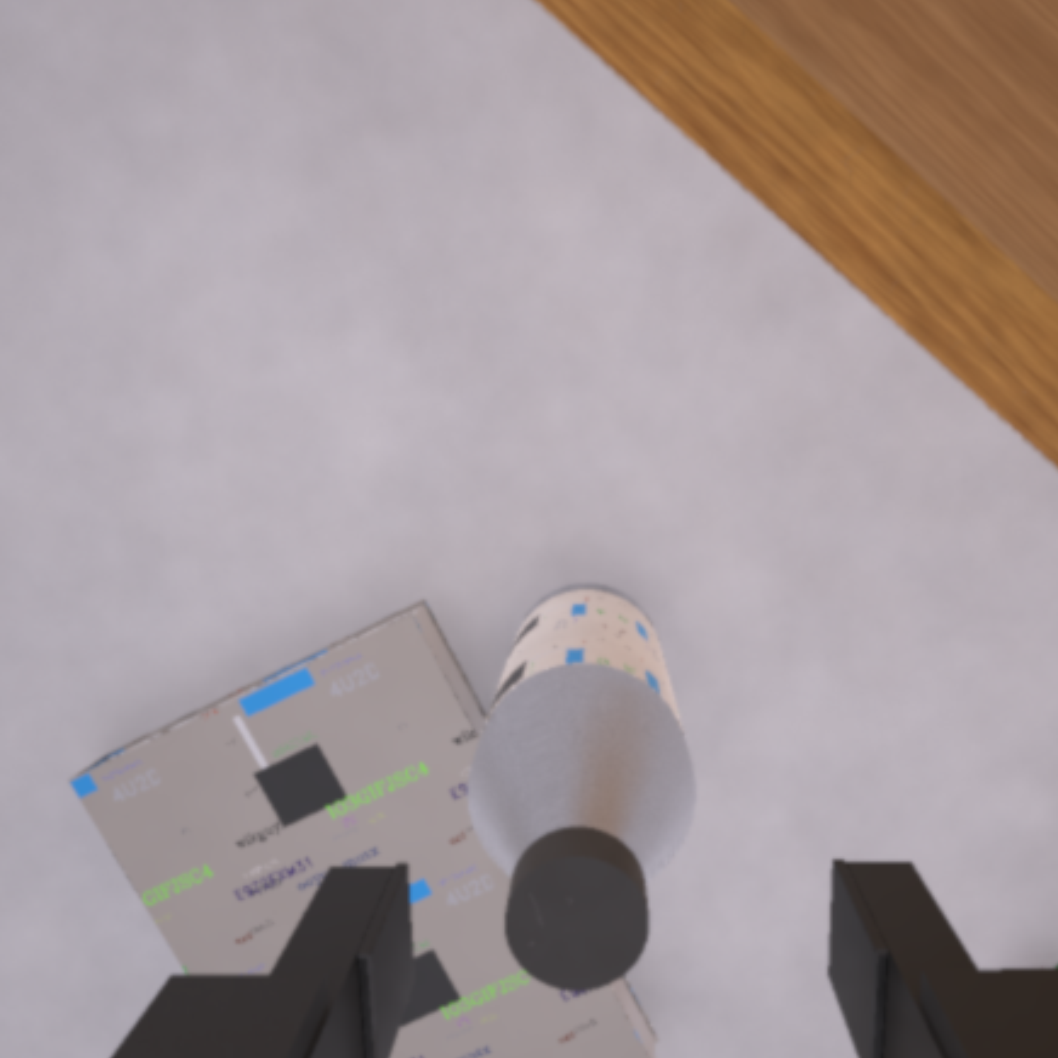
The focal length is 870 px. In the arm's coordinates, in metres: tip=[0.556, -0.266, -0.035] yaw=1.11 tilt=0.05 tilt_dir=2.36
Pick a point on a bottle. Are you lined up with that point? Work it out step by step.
Bottle: pixel (581, 785)
Spot straight below the gripper: (614, 796)
Gap right in the picture: about -0.007 m
Gap up in the picture: about 0.003 m
Picture right, in the arm's axes = (cos(yaw), sin(yaw)) = (cos(1.11), sin(1.11)) = (0.445, 0.896)
Picture up, in the arm's axes = (-sin(yaw), cos(yaw)) = (-0.896, 0.445)
Move = gap right * picture right + gap up * picture up = -0.007 * (0.445, 0.896) + 0.003 * (-0.896, 0.445) = (-0.006, -0.005) m
New position = tip + move = (0.556, -0.266) + (-0.006, -0.005) = (0.550, -0.271) m
Length of the move = sqrt((-0.006)^2 + (-0.005)^2) = 0.008 m
Lined up (within 0.02 m)? 0.008 < 0.02, so yes
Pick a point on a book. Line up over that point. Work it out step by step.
Book: pixel (365, 794)
Spot straight below the gripper: (614, 796)
Gap right in the picture: about -0.101 m
Gap up in the picture: about -0.064 m
Picture right, in the arm's axes = (cos(yaw), sin(yaw)) = (cos(1.11), sin(1.11)) = (0.445, 0.896)
Picture up, in the arm's axes = (-sin(yaw), cos(yaw)) = (-0.896, 0.445)
Move = gap right * picture right + gap up * picture up = -0.101 * (0.445, 0.896) + (-0.064) * (-0.896, 0.445) = (0.012, -0.119) m
New position = tip + move = (0.556, -0.266) + (0.012, -0.119) = (0.568, -0.385) m
Length of the move = sqrt(0.012^2 + (-0.119)^2) = 0.120 m
Lined up before the move (within 0.02 m)? 0.120 >= 0.02, so no
